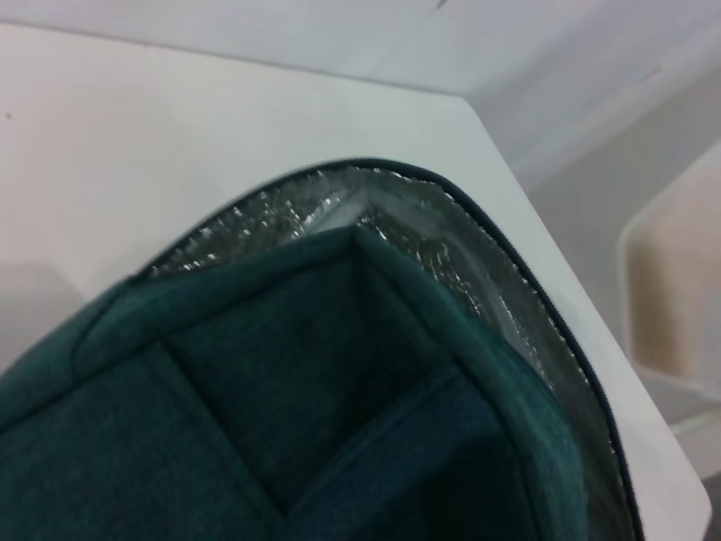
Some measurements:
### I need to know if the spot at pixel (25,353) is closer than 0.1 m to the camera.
Nope

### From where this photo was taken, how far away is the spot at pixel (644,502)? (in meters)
Around 0.697 m.

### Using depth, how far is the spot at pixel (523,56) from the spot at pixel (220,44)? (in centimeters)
Estimated: 44.3 cm.

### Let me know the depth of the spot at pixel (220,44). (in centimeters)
Somewhere near 53.1 cm.

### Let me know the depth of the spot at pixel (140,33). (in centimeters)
The spot at pixel (140,33) sits about 47.6 cm away.

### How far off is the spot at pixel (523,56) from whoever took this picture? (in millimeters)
About 837 mm.

